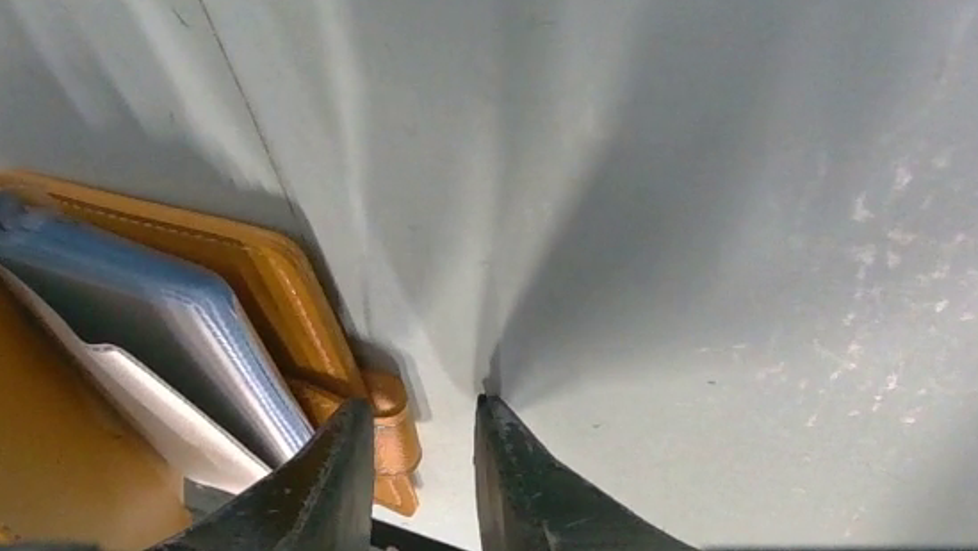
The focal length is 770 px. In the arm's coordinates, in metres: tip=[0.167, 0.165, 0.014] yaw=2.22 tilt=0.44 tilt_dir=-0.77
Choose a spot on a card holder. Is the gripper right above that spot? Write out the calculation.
Card holder: at (50, 471)
Where the gripper would land: (434, 390)
Gap right in the picture ≈ -0.059 m
Gap up in the picture ≈ -0.003 m
Picture right, in the arm's axes = (cos(yaw), sin(yaw)) = (cos(2.22), sin(2.22)) = (-0.605, 0.797)
Picture up, in the arm's axes = (-sin(yaw), cos(yaw)) = (-0.797, -0.605)
Move = gap right × picture right + gap up × picture up = -0.059 × (-0.605, 0.797) + (-0.003) × (-0.797, -0.605) = (0.038, -0.045) m
Goal = tip + move = (0.167, 0.165) + (0.038, -0.045) = (0.205, 0.120) m
Length of the move = √(0.038² + (-0.045)²) = 0.059 m
Lined up (within 0.02 m)? 0.059 ≥ 0.02, so no
